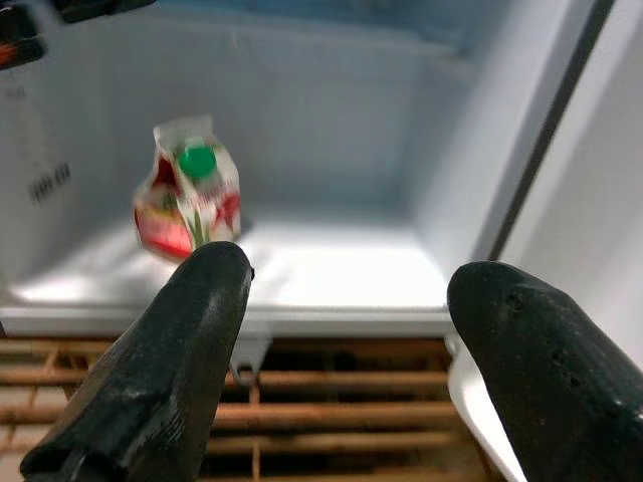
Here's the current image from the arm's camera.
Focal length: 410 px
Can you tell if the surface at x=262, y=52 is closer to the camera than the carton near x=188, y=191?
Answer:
no
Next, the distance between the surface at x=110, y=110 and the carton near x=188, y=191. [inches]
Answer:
5.9
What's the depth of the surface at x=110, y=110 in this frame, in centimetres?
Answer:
39.2
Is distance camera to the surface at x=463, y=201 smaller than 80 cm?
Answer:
yes
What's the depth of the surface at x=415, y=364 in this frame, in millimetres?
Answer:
351
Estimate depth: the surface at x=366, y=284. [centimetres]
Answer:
35.9
